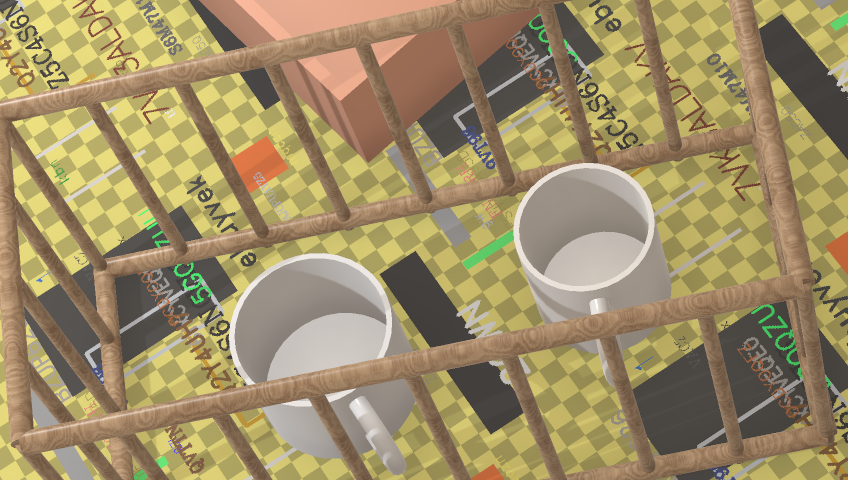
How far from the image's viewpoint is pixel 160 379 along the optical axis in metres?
1.566

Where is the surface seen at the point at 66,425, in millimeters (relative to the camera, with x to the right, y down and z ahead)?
(-169, 88, 1337)

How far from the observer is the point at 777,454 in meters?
1.472

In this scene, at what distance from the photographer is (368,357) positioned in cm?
154.3

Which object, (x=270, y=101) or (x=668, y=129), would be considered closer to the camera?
(x=668, y=129)

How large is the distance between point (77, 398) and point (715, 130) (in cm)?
38.3

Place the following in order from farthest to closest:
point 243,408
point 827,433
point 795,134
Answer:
point 795,134 → point 827,433 → point 243,408

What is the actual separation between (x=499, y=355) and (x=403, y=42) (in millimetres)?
282

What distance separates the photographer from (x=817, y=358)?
137.3cm

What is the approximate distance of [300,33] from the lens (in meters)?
1.641

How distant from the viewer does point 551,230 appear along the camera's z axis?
5.005 ft

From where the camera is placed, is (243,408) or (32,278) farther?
(32,278)

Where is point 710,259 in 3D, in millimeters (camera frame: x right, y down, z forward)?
(155, 11, 1535)

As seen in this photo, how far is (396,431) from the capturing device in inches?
60.06

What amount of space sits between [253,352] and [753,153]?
29.6 cm

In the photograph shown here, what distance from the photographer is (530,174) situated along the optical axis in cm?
156.2
